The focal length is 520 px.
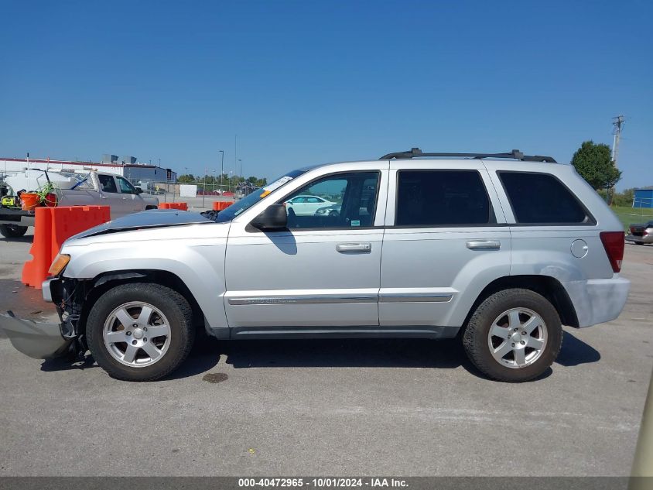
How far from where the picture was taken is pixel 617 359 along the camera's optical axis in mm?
5267

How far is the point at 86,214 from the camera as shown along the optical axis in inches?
365

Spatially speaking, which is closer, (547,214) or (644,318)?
(547,214)

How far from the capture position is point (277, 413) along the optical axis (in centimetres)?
383

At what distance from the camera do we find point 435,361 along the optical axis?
5.07 m

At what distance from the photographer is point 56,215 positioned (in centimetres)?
829

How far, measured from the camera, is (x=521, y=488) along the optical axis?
2980 mm

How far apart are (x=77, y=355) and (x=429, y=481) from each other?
3.40 meters

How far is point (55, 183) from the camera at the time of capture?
13.9 metres

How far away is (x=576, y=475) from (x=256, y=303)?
255cm

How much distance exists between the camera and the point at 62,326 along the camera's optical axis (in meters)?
4.38

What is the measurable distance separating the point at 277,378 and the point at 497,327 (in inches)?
76.5

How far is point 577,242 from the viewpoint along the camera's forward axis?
14.7ft

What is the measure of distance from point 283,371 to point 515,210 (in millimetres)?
2492

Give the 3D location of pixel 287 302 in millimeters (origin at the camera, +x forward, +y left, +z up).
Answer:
(4301, 323, -473)

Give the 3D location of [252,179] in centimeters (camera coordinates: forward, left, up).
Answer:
(6141, 871, 776)

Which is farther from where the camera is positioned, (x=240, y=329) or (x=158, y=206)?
(x=158, y=206)

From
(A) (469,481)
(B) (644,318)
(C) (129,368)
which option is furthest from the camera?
(B) (644,318)

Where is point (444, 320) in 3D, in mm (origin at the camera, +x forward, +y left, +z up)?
(4476, -1015, -652)

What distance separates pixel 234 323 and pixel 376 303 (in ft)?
3.93

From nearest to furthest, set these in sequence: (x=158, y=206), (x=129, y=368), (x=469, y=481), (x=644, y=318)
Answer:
1. (x=469, y=481)
2. (x=129, y=368)
3. (x=644, y=318)
4. (x=158, y=206)

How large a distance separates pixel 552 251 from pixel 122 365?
3738mm

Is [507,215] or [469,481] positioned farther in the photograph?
[507,215]
